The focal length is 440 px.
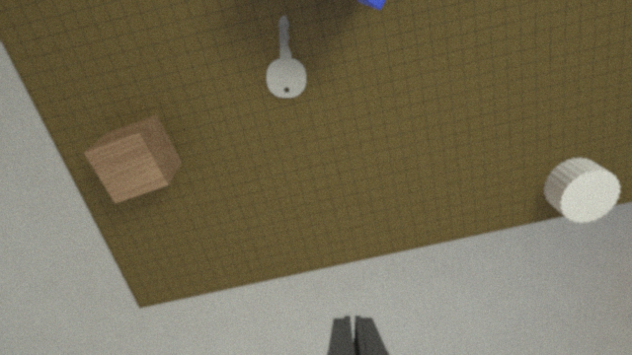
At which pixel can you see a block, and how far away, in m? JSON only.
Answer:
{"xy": [134, 159], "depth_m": 0.286}

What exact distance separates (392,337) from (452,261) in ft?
1.17

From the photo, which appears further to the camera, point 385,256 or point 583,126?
point 385,256

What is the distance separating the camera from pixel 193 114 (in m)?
0.32

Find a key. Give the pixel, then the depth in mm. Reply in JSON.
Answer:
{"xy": [285, 68], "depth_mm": 302}

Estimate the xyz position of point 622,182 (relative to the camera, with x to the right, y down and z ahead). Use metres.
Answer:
(0.252, 0.004, 0.358)

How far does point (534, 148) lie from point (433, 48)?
0.12m

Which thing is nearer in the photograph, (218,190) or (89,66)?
(89,66)

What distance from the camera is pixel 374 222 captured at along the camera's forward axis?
1.187ft

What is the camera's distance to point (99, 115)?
312mm

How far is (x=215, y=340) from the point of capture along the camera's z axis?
4.855 feet

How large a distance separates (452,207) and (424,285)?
1142 millimetres

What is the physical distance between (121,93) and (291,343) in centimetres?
135.5

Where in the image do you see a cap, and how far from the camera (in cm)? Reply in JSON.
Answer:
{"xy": [582, 189], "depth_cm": 33.1}

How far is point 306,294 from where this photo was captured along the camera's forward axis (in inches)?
55.78

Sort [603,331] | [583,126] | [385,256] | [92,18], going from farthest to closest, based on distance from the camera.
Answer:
[603,331] → [385,256] → [583,126] → [92,18]

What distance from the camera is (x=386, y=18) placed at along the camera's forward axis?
29.5 centimetres

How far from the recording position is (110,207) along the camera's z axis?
0.34 meters

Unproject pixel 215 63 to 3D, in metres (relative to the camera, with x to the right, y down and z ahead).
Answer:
(-0.069, -0.079, 0.301)

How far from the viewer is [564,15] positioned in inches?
11.80
